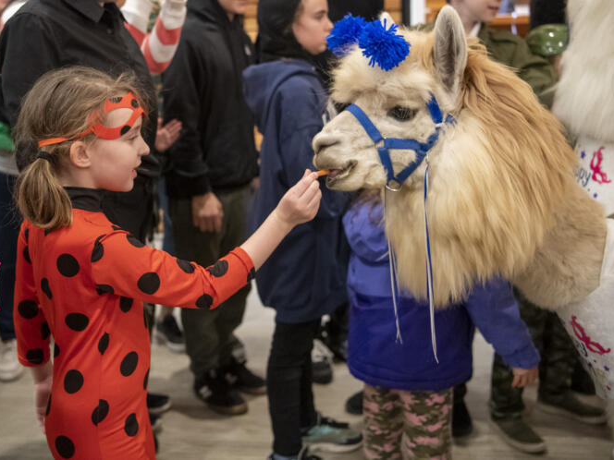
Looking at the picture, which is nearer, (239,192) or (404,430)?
(404,430)

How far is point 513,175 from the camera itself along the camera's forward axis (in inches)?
52.7

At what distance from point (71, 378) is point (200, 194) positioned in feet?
4.67

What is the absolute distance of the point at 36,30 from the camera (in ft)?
5.88

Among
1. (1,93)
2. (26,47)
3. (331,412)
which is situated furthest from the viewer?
(331,412)

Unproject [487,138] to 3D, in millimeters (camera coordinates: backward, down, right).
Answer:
(-1344, -206, 404)

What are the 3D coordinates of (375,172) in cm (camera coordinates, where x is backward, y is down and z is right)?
(-145, -14, 17)

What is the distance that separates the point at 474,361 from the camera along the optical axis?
3345 mm

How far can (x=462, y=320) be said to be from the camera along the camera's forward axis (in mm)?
1864

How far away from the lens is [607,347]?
60.8 inches

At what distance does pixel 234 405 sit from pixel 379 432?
41.3 inches

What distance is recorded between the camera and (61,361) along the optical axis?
144cm

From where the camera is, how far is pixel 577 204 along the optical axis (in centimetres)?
153

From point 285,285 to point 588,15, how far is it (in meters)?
1.33

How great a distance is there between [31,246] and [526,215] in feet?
3.84

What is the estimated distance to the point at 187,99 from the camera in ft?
8.81

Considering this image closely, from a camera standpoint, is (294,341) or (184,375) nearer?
(294,341)

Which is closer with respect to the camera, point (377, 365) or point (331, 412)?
point (377, 365)

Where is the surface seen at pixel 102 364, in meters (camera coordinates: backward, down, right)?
(-1.41, 0.31, -0.47)

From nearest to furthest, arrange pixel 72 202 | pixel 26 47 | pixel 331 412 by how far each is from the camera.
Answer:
pixel 72 202, pixel 26 47, pixel 331 412

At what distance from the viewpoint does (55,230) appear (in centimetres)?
138

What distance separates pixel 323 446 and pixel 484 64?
175 cm

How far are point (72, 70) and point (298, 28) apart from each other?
93 centimetres
